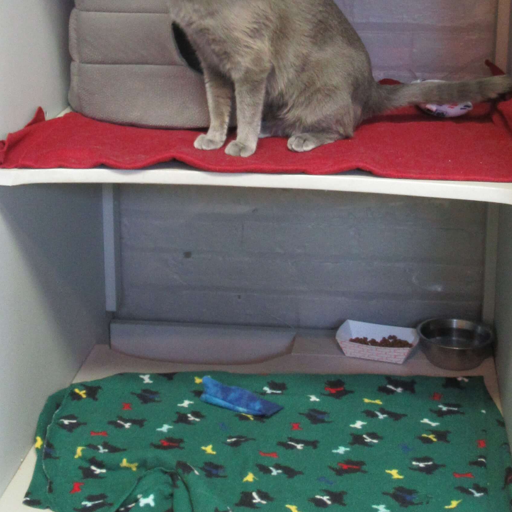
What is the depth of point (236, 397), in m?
1.869
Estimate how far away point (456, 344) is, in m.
2.010
